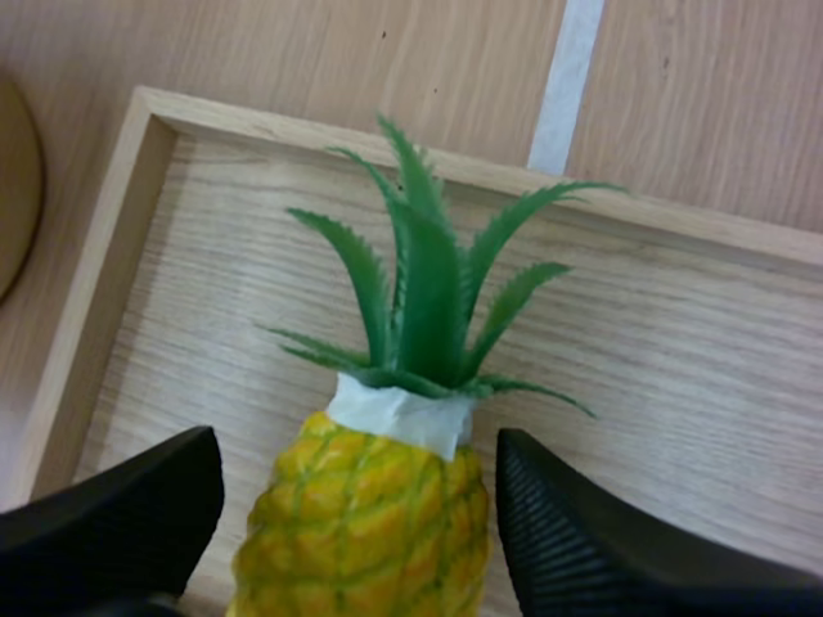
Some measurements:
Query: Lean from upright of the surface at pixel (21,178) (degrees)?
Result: 10 deg
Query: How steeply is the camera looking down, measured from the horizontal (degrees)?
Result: 80 deg
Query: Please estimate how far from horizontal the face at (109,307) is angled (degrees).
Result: 86 deg
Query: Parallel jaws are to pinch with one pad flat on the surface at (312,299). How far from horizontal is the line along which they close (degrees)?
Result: 90 deg
